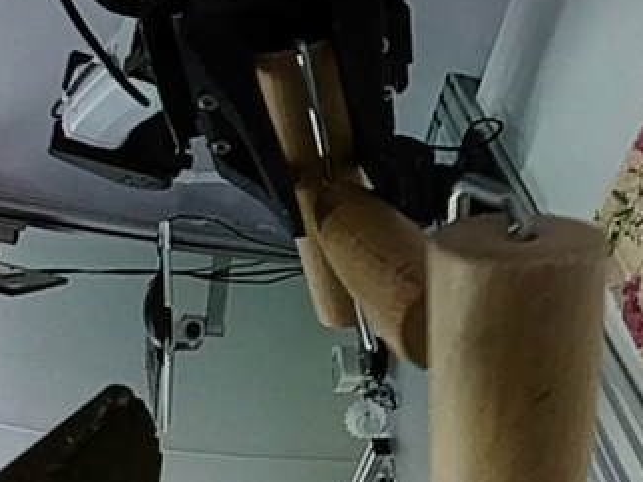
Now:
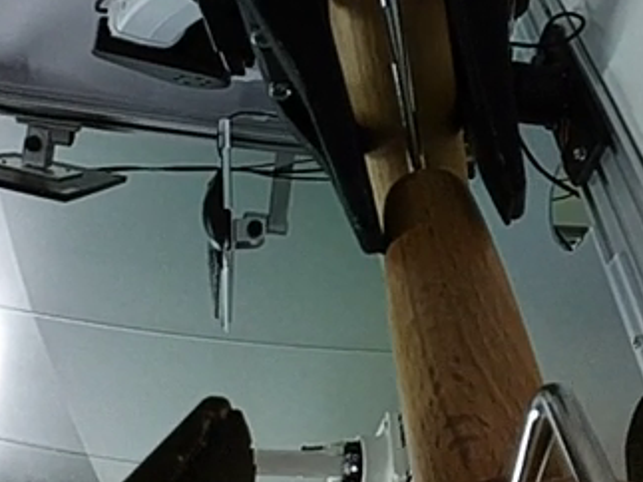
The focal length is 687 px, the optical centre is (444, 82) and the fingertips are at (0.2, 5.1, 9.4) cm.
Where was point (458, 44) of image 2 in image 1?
[351, 97]
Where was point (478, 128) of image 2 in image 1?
[372, 160]
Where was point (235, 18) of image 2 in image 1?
[185, 94]
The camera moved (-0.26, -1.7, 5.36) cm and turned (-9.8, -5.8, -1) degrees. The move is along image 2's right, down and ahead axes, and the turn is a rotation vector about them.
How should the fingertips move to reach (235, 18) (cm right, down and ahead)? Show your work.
Same point in image 1: (185, 94)
Lens distortion: too large to triangulate
Depth ≈ 19.7 cm
Right of the camera ≈ -6.2 cm
Down from the camera ≈ -1.9 cm
Offset = (right, down, depth) - fingertips = (-6.2, -1.9, 19.7) - (0.2, 5.1, 9.4) = (-6.4, -7.0, 10.3) cm
Between the fingers? no
